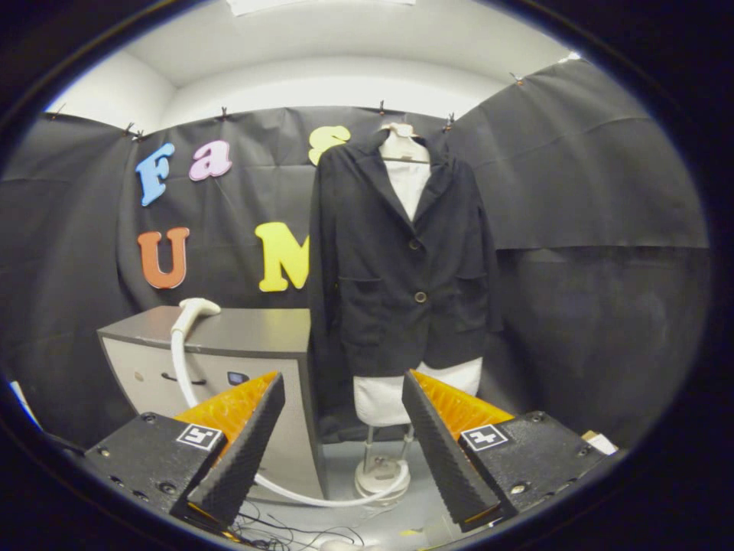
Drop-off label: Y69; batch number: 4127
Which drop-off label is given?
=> The drop-off label given is Y69.
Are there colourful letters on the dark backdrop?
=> Yes, there are several.
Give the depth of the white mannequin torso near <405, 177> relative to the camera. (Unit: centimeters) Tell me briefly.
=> Looks like 52.6 cm.
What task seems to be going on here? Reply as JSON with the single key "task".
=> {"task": "steaming a hanging jacket with a handheld garment steamer"}
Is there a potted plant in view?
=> No, no plant is visible.
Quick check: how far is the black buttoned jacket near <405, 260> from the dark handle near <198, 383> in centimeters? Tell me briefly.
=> That's roughly 51.7 cm.
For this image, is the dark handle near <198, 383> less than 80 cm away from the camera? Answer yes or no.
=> Yes
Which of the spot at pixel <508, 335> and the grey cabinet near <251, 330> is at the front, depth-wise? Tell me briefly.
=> That's the grey cabinet near <251, 330>.
